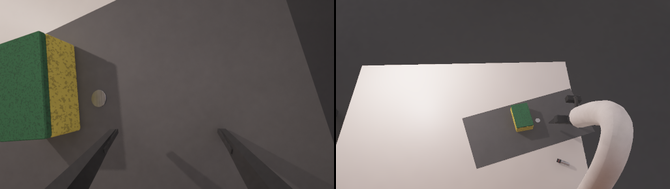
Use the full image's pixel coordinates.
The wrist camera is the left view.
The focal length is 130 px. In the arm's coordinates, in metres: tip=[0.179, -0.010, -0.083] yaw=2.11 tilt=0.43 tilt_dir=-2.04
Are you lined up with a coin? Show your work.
Coin: at (98, 98)
Where the gripper would land: (170, 127)
Offset right in the image: about -0.088 m
Offset up in the image: about 0.030 m
Image right, in the arm's axes = (cos(yaw), sin(yaw)) = (cos(2.11), sin(2.11)) = (-0.513, 0.858)
Image up, in the arm's axes = (-sin(yaw), cos(yaw)) = (-0.858, -0.513)
Move = offset right * image right + offset up * image up = -0.088 * (-0.513, 0.858) + 0.030 * (-0.858, -0.513) = (0.019, -0.091) m
New position = tip + move = (0.179, -0.010) + (0.019, -0.091) = (0.198, -0.101) m
Distance to move = sqrt(0.019^2 + (-0.091)^2) = 0.093 m
Lined up (within 0.02 m)? 0.093 >= 0.02, so no
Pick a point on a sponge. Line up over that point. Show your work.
Sponge: at (37, 88)
Where the gripper would land: (170, 127)
Offset right in the image: about -0.128 m
Offset up in the image: about 0.041 m
Image right, in the arm's axes = (cos(yaw), sin(yaw)) = (cos(2.11), sin(2.11)) = (-0.513, 0.858)
Image up, in the arm's axes = (-sin(yaw), cos(yaw)) = (-0.858, -0.513)
Move = offset right * image right + offset up * image up = -0.128 * (-0.513, 0.858) + 0.041 * (-0.858, -0.513) = (0.030, -0.131) m
New position = tip + move = (0.179, -0.010) + (0.030, -0.131) = (0.209, -0.141) m
Distance to move = sqrt(0.030^2 + (-0.131)^2) = 0.134 m
Lined up to begin with (within 0.02 m)? 0.134 >= 0.02, so no
